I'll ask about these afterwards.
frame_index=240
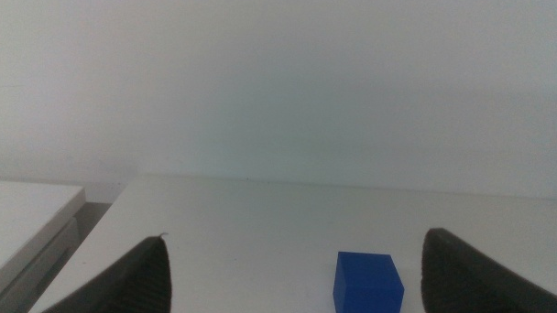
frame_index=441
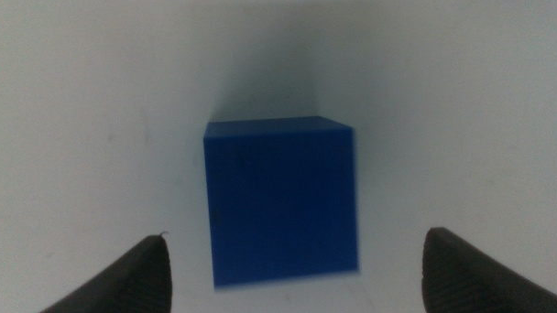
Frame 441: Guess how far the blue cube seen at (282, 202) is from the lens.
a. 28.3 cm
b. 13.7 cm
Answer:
b. 13.7 cm
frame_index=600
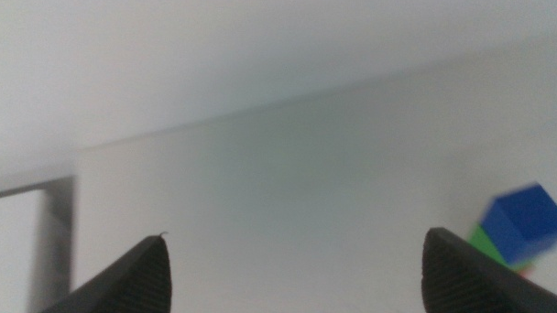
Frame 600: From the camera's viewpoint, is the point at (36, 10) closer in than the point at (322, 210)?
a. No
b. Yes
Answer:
b. Yes
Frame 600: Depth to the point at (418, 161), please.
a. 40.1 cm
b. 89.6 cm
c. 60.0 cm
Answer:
c. 60.0 cm
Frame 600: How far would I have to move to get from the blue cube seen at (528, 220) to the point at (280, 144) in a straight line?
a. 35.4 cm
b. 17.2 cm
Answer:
a. 35.4 cm
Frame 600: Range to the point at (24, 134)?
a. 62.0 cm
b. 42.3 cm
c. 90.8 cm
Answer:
a. 62.0 cm
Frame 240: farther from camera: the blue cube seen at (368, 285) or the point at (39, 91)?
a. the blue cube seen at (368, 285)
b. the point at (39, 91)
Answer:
b. the point at (39, 91)
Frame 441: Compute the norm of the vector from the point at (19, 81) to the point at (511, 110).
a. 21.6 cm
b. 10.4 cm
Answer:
a. 21.6 cm
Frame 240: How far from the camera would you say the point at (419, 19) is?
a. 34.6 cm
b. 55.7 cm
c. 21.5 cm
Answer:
b. 55.7 cm
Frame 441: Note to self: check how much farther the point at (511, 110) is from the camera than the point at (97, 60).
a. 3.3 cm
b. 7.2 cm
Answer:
a. 3.3 cm
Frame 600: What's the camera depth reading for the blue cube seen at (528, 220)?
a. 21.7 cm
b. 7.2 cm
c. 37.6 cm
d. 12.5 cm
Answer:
c. 37.6 cm
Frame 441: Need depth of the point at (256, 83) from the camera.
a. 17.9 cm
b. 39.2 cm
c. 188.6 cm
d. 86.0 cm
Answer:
a. 17.9 cm
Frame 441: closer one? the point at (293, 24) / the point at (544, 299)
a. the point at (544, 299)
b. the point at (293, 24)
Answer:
a. the point at (544, 299)
